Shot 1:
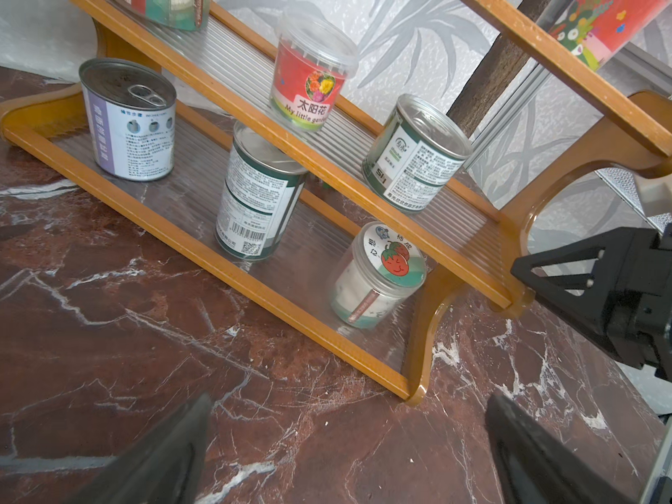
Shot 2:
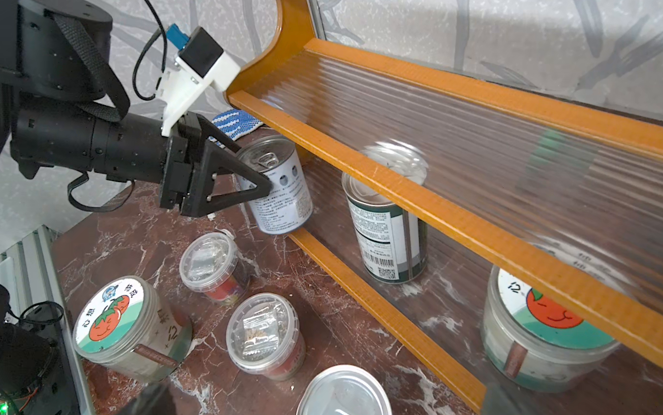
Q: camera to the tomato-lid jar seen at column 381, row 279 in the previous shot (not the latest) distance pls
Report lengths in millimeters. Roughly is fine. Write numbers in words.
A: two hundred sixty-nine millimetres
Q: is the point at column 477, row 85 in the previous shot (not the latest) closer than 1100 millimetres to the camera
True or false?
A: true
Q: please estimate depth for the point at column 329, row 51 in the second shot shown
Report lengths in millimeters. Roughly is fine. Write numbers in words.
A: four hundred eighteen millimetres
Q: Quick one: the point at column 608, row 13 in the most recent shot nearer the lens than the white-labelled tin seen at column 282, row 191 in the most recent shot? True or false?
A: false
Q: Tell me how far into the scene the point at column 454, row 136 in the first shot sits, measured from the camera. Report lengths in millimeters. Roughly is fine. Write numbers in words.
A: two hundred thirty-four millimetres
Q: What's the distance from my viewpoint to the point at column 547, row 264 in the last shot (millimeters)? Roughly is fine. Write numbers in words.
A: one hundred eighty-four millimetres
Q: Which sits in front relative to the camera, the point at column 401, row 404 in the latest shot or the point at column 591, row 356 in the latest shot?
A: the point at column 591, row 356 in the latest shot
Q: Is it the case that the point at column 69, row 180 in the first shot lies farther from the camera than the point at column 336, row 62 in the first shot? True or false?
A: true
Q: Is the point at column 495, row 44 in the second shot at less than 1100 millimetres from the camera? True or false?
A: true
